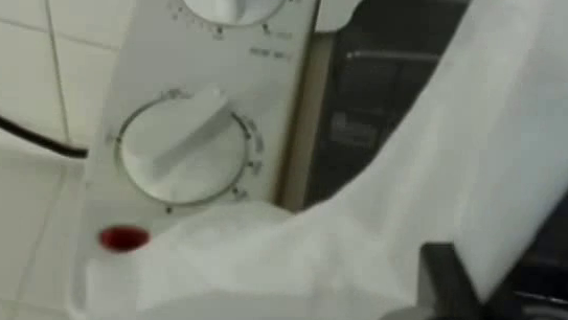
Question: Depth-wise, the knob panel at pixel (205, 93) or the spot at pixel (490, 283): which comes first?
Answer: the spot at pixel (490, 283)

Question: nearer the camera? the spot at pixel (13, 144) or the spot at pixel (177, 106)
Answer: the spot at pixel (177, 106)

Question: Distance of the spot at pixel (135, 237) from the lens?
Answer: 0.239m

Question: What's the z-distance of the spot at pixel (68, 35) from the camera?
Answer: 0.438m

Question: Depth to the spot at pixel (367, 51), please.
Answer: 0.294m

